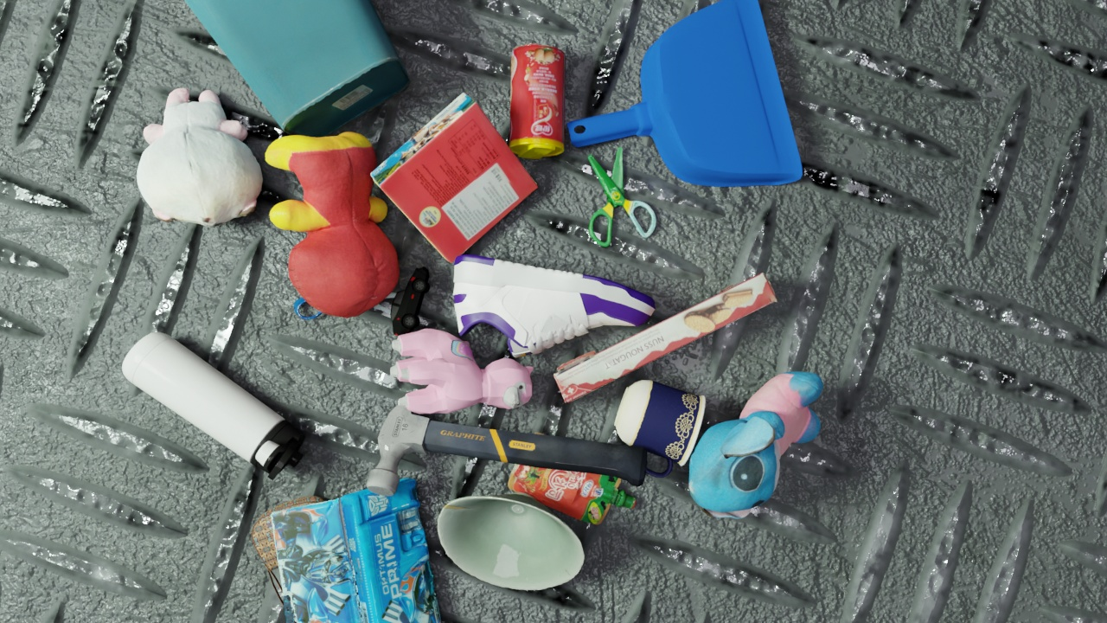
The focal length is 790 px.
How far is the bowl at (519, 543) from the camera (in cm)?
93.7
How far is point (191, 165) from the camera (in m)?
0.897
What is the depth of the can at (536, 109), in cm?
95.8
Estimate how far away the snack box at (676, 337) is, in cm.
94.5
